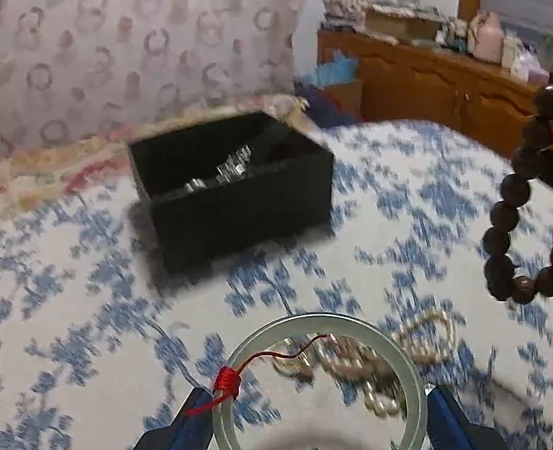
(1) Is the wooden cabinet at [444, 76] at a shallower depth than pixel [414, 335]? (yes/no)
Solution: no
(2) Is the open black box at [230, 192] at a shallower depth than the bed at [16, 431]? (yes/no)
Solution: no
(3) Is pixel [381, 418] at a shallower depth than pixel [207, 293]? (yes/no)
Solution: yes
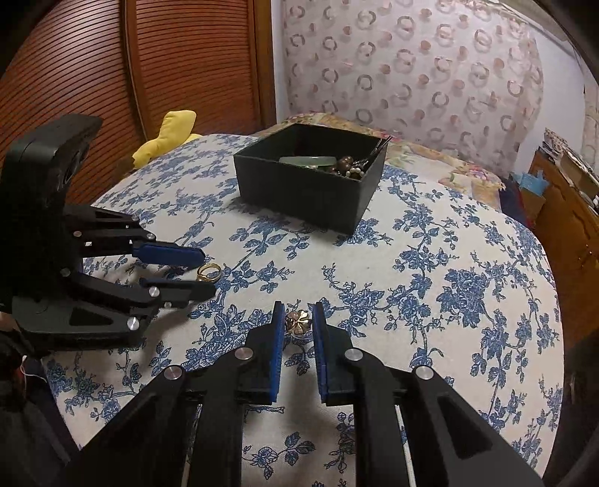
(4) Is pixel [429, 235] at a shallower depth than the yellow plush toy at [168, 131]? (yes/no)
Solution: yes
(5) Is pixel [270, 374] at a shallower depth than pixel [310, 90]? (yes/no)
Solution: yes
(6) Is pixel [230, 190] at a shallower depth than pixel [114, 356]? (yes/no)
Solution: no
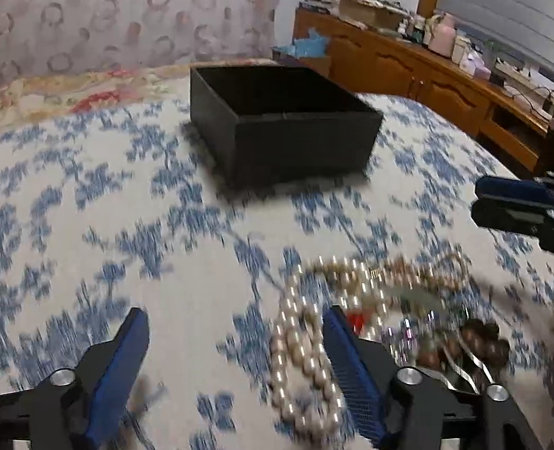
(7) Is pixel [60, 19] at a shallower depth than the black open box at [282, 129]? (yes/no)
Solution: no
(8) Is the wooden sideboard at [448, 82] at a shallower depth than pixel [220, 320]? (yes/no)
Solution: no
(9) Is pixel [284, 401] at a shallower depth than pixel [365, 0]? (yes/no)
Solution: yes
